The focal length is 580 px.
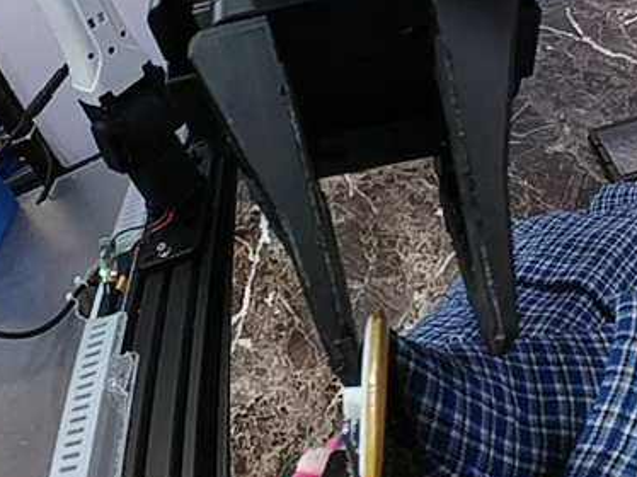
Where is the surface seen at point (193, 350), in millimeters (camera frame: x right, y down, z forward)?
(-94, 84, 426)

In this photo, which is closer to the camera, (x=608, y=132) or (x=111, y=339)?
(x=608, y=132)

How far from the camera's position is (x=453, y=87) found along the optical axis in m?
0.114

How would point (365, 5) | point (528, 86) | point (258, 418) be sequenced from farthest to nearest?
1. point (528, 86)
2. point (258, 418)
3. point (365, 5)

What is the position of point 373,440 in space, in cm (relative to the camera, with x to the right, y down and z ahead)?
(0.8, 3.2, 8.8)

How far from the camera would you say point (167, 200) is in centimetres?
54.9

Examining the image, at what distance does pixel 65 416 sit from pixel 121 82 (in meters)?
0.278

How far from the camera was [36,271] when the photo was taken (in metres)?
0.609

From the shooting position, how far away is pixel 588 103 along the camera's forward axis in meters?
0.452

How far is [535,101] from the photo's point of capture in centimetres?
48.4

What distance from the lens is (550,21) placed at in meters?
0.581

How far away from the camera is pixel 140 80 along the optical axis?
0.482m

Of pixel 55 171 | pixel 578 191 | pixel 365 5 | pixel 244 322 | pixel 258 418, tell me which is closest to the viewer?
pixel 365 5

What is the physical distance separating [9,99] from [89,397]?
483 mm

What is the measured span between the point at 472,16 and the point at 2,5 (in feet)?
2.391

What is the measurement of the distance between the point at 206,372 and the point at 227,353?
0.024 metres

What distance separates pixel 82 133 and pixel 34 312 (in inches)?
12.56

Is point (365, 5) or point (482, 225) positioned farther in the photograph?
point (365, 5)

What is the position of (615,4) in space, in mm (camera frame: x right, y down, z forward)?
(332, -258, 556)

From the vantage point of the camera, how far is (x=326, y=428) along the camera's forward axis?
0.333m

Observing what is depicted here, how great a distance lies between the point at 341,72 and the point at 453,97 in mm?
43

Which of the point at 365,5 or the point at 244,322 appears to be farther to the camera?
the point at 244,322

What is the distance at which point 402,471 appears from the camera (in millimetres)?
86
